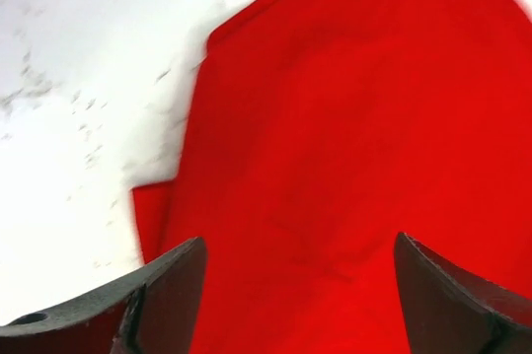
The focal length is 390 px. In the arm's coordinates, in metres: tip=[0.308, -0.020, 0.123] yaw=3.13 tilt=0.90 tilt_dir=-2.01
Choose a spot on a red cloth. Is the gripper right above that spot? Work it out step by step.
Red cloth: pixel (386, 98)
Spot straight below the gripper: (222, 216)
Error right in the picture ≈ 0.122 m
Error up in the picture ≈ 0.080 m
Picture right, in the arm's axes = (cos(yaw), sin(yaw)) = (cos(3.13), sin(3.13)) = (-1.000, 0.012)
Picture up, in the arm's axes = (-sin(yaw), cos(yaw)) = (-0.012, -1.000)
Move = error right × picture right + error up × picture up = 0.122 × (-1.000, 0.012) + 0.080 × (-0.012, -1.000) = (-0.123, -0.079) m
New position = tip + move = (0.308, -0.020) + (-0.123, -0.079) = (0.185, -0.099) m
Length of the move = √((-0.123)² + (-0.079)²) = 0.146 m
Lined up (within 0.02 m)? 0.146 ≥ 0.02, so no
